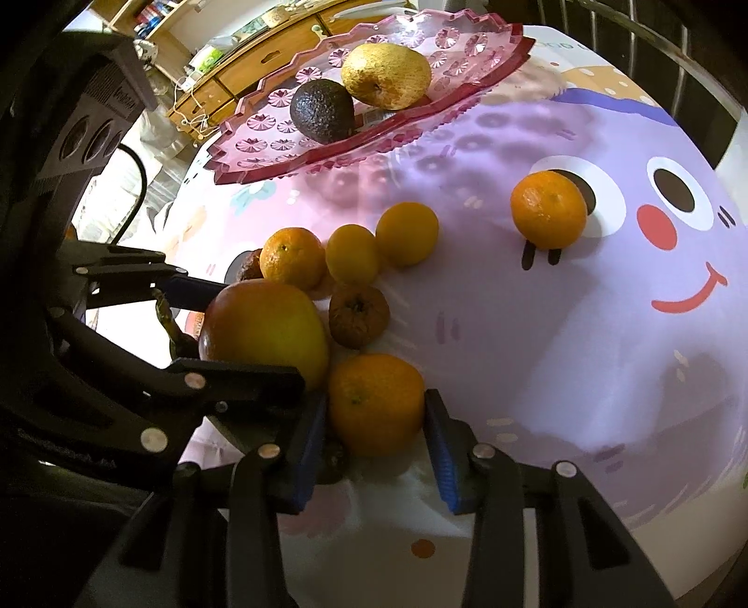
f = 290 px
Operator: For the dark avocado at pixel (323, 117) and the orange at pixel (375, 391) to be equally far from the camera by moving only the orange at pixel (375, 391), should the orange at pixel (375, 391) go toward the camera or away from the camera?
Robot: away from the camera
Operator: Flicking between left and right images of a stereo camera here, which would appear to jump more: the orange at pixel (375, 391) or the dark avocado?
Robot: the orange
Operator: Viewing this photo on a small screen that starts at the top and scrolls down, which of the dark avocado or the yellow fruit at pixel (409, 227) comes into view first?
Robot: the dark avocado
